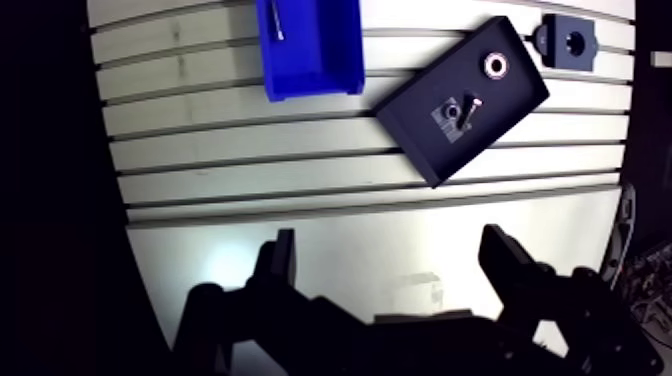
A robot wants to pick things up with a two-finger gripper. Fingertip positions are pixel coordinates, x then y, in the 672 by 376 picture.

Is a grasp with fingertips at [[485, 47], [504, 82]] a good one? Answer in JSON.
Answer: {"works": true}

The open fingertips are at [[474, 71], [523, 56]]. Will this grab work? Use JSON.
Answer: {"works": false, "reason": "blocked"}

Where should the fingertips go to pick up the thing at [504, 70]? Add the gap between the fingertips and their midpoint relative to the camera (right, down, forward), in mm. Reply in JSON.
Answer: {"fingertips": [[490, 87], [497, 44]], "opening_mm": 57, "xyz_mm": [221, -162, 438]}

